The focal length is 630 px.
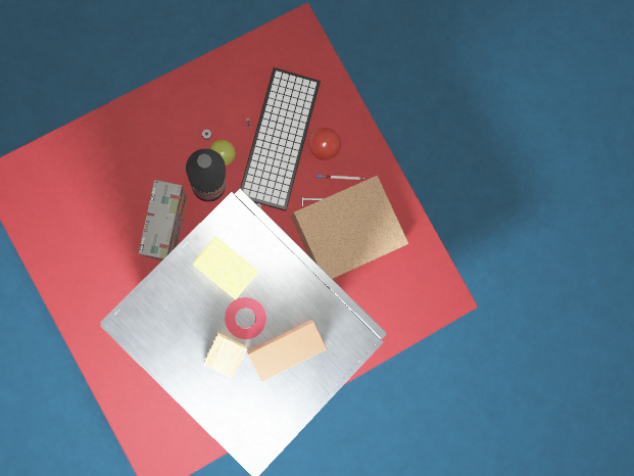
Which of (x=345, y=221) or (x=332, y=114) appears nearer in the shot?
(x=345, y=221)

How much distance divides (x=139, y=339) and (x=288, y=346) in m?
0.232

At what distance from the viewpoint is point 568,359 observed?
253.6 cm

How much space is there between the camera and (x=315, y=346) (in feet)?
3.155

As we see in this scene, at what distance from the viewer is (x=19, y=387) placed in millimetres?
2233

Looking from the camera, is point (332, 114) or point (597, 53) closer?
point (332, 114)

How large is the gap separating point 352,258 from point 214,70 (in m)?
0.610

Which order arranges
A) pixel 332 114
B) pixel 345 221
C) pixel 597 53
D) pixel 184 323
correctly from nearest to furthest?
pixel 184 323 < pixel 345 221 < pixel 332 114 < pixel 597 53

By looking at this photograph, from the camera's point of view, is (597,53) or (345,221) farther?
(597,53)

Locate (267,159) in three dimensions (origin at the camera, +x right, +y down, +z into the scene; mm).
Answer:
(-127, -202, 1626)

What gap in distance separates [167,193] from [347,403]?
1.320 m

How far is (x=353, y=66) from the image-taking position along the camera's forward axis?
8.223 feet

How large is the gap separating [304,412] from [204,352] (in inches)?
7.19

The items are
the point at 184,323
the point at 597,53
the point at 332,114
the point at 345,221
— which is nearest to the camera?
the point at 184,323

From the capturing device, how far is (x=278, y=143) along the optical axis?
5.368ft

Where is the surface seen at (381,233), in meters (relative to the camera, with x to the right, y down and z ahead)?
(0.159, -0.011, 1.582)

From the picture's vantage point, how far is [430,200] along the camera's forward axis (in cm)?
250.8

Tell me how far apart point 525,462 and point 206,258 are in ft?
6.526

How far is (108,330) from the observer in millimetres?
958

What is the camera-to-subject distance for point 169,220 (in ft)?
4.555

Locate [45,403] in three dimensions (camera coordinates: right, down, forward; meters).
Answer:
(-0.989, 0.605, 2.241)

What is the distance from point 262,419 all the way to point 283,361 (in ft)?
0.348

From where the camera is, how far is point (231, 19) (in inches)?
96.51
